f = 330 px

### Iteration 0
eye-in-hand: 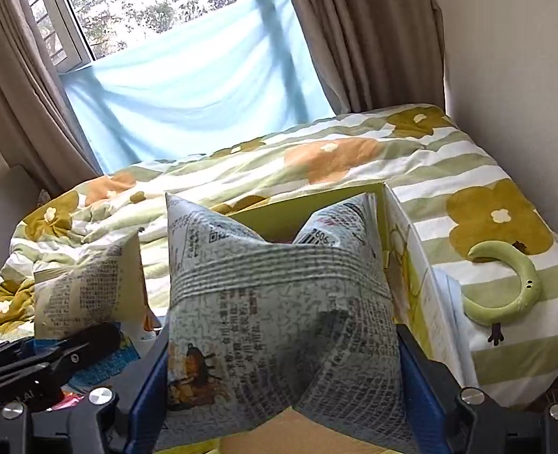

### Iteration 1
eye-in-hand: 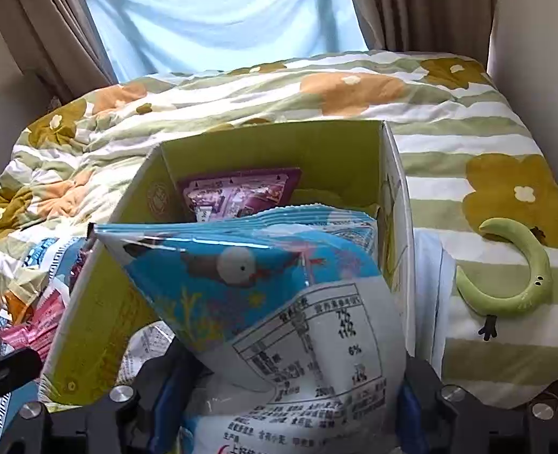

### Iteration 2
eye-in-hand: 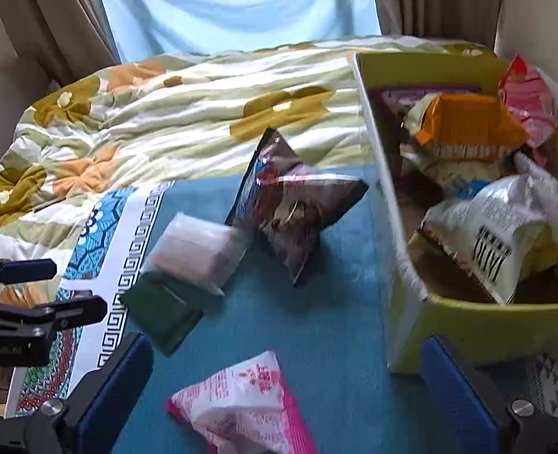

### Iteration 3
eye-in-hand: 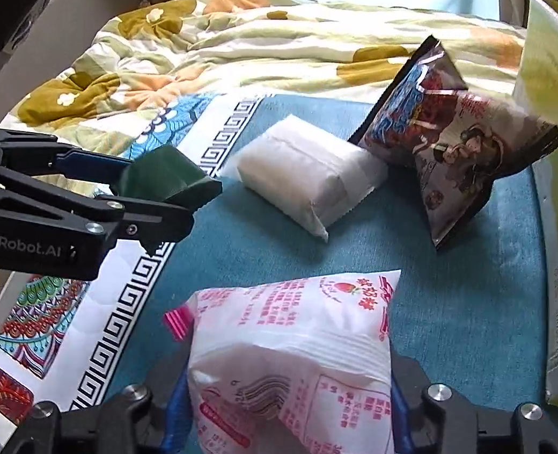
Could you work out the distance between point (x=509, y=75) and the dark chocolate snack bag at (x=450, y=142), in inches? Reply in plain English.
About 25.2 inches.

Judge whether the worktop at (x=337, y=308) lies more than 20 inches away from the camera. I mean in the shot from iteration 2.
no

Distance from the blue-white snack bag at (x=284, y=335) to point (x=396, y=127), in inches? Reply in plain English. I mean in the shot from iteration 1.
Around 28.2 inches.

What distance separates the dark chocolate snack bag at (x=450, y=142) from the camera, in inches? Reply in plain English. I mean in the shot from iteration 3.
That's 6.2 inches.

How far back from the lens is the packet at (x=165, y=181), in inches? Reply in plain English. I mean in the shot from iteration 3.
Roughly 5.8 inches.

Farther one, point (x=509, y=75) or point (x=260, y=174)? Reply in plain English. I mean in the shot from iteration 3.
Point (x=509, y=75), by depth.

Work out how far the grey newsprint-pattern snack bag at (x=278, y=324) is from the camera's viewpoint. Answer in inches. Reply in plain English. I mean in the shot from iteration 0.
Approximately 2.9 inches.

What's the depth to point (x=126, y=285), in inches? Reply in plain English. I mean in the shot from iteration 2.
12.8 inches from the camera.

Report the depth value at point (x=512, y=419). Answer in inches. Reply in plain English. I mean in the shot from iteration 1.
It's roughly 2.3 inches from the lens.

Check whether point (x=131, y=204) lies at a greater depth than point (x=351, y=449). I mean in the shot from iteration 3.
yes

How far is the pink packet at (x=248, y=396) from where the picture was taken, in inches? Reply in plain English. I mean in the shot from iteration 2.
Somewhere near 7.5 inches.

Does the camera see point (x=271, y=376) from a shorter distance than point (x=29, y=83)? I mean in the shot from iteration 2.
yes

